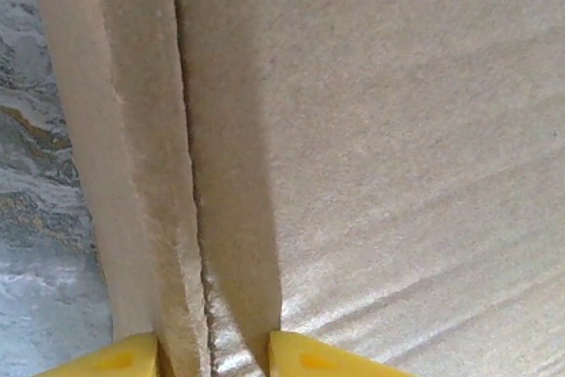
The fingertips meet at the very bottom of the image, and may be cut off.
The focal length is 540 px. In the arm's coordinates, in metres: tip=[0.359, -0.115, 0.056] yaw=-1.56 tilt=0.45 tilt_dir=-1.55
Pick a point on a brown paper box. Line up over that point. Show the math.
Brown paper box: pixel (347, 76)
Spot straight below the gripper: (211, 363)
Offset right in the image: about 0.022 m
Offset up in the image: about 0.049 m
Image right, in the arm's axes = (cos(yaw), sin(yaw)) = (cos(-1.56), sin(-1.56)) = (0.011, -1.000)
Image up, in the arm's axes = (-sin(yaw), cos(yaw)) = (1.000, 0.011)
Move = offset right * image right + offset up * image up = 0.022 * (0.011, -1.000) + 0.049 * (1.000, 0.011) = (0.049, -0.021) m
New position = tip + move = (0.359, -0.115) + (0.049, -0.021) = (0.408, -0.136) m
Distance to move = sqrt(0.049^2 + (-0.021)^2) = 0.053 m
Lined up already (within 0.02 m)? 0.053 >= 0.02, so no
